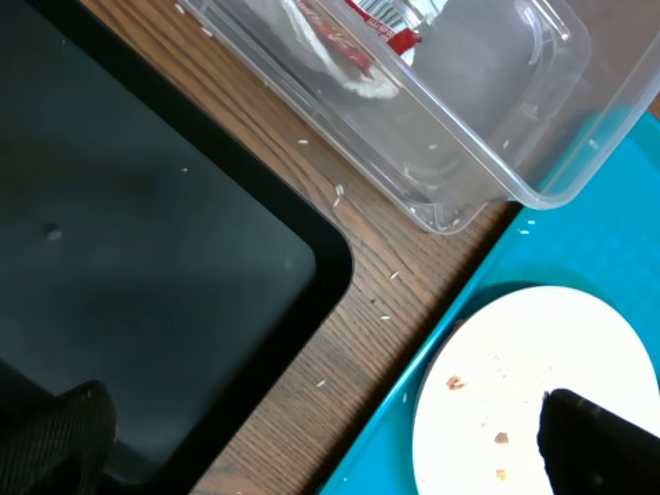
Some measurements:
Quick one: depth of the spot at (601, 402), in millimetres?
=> 309 mm, roughly.
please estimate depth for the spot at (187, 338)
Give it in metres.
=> 0.248 m.
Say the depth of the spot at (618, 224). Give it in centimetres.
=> 32.9 cm, roughly.
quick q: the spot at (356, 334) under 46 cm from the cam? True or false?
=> True.
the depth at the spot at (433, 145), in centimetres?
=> Looks like 28.6 cm.
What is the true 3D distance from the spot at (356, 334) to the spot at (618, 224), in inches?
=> Best guess: 8.5 in.
